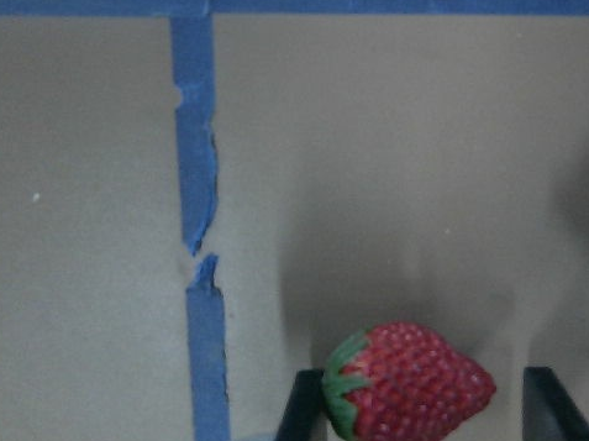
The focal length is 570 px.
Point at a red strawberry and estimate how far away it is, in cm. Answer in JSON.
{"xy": [400, 389], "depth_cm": 12.4}
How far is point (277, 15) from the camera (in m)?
0.135
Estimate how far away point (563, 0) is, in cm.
13.5
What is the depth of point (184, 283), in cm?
14.6
